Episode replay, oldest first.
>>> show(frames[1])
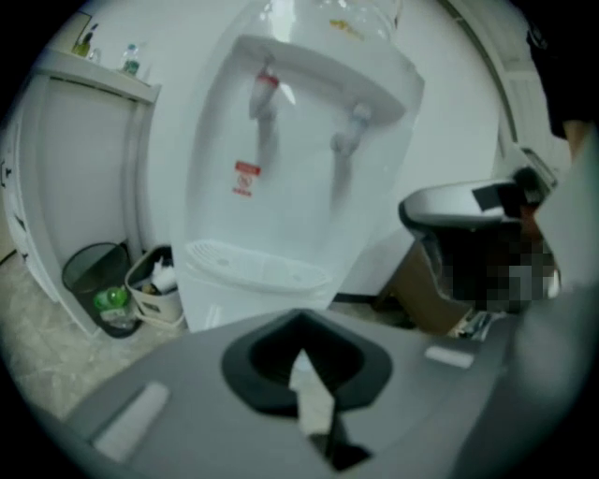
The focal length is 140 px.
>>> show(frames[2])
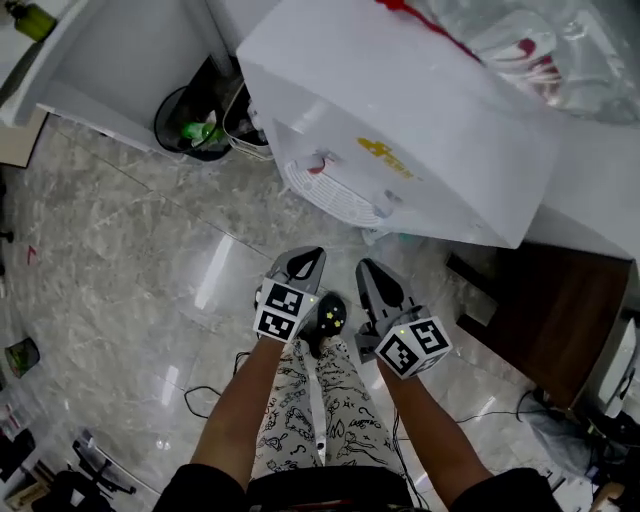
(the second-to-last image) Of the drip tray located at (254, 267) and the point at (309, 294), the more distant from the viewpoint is the point at (309, 294).
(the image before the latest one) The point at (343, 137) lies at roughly 16.9 centimetres from the camera.
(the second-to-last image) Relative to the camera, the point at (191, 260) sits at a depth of 18.5 centimetres.
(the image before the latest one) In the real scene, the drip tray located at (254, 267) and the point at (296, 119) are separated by 21.9 centimetres, point to point.
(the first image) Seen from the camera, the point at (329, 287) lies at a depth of 25.2 centimetres.
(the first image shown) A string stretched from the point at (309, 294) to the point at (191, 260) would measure 20.4 centimetres.
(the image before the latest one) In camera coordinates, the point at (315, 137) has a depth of 16.8 centimetres.
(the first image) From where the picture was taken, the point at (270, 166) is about 17.8 centimetres away.
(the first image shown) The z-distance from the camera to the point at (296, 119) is 15.5 centimetres.
